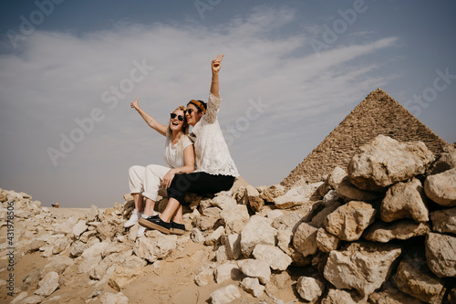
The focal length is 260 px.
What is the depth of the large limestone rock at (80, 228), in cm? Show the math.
Opposite edges: (72, 233), (86, 221)
Actual span: about 31.3 cm
Span in the image = sqrt((86 - 72)^2 + (233 - 221)^2) = 18 px
Distance = focal length * actual span / span in the image = 260 * 31.3 / 18 = 452.1 cm
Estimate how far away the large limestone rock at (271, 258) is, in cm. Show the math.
Opposite edges: (255, 246), (288, 266)
Actual span: about 35.8 cm
Span in the image = sqrt((288 - 255)^2 + (266 - 246)^2) = 39 px
Distance = focal length * actual span / span in the image = 260 * 35.8 / 39 = 238.7 cm
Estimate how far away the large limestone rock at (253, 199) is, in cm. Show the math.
Opposite edges: (246, 186), (260, 210)
Actual span: about 39.6 cm
Span in the image = sqrt((260 - 246)^2 + (210 - 186)^2) = 28 px
Distance = focal length * actual span / span in the image = 260 * 39.6 / 28 = 367.7 cm
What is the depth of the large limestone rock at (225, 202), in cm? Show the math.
Opposite edges: (210, 202), (236, 202)
Actual span: about 36.7 cm
Span in the image = 236 - 210 = 26 px
Distance = focal length * actual span / span in the image = 260 * 36.7 / 26 = 367.0 cm
